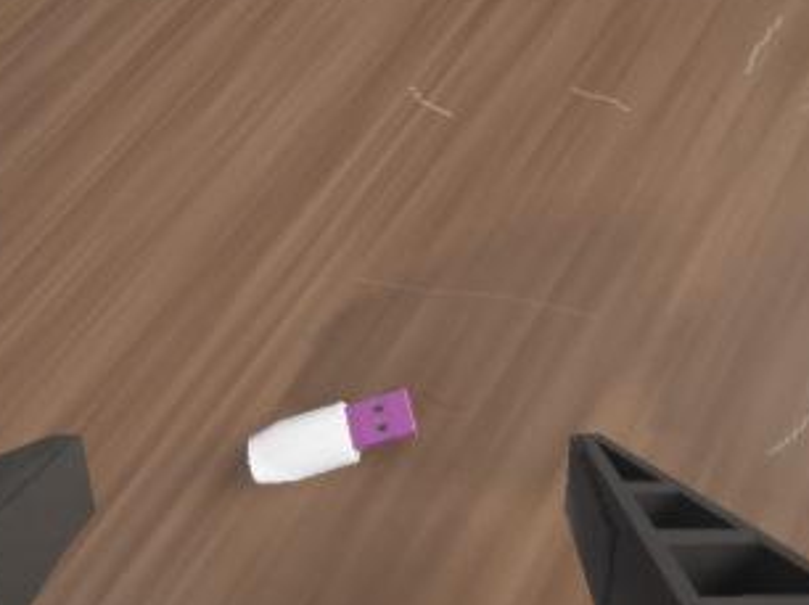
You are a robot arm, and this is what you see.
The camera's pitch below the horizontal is 68 deg.
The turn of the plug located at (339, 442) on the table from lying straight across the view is 14 deg.
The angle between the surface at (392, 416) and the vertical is 89 deg.
